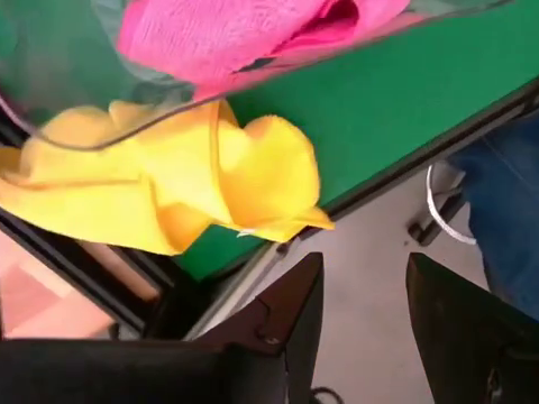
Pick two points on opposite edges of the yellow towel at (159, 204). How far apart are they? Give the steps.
Physical span ≈ 8.1 cm
Edges: (150, 128), (165, 254)
Span in pixels = √((165 − 150)² + (254 − 128)²) = 127 px
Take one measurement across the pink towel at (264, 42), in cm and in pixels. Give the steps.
Physical span ≈ 11.5 cm
Edges: (118, 42), (352, 42)
Span in pixels = 352 − 118 = 234 px
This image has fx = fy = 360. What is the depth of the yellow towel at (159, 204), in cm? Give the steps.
Distance = focal length × physical span / span in pixels = 360 × 8.1 / 127 = 23.0 cm
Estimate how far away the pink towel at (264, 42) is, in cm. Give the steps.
Distance = focal length × physical span / span in pixels = 360 × 11.5 / 234 = 17.7 cm
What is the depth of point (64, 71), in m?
0.229
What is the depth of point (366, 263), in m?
1.373
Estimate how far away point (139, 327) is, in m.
0.297
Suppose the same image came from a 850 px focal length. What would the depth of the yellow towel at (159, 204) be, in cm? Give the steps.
Distance = focal length × physical span / span in pixels = 850 × 8.1 / 127 = 54.2 cm
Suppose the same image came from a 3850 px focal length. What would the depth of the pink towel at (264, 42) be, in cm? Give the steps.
Distance = focal length × physical span / span in pixels = 3850 × 11.5 / 234 = 189.2 cm
